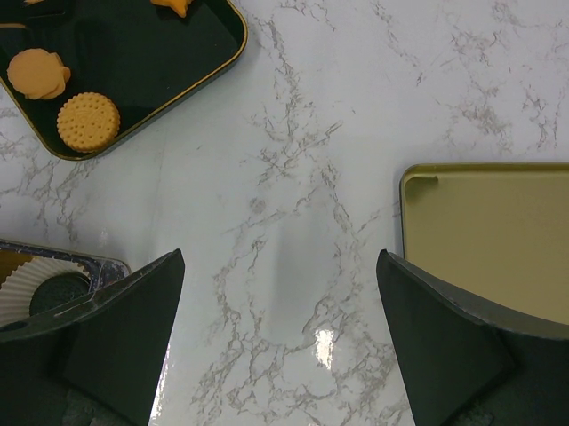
If you guide a person sharing the camera's view toward the orange cookie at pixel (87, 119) by clock directions, with 12 straight ahead, is it closer to 9 o'clock or 3 o'clock? -> 9 o'clock
When adding a border on one side to centre the dark tray at pixel (129, 51), which side gets the border, right or left? -> left
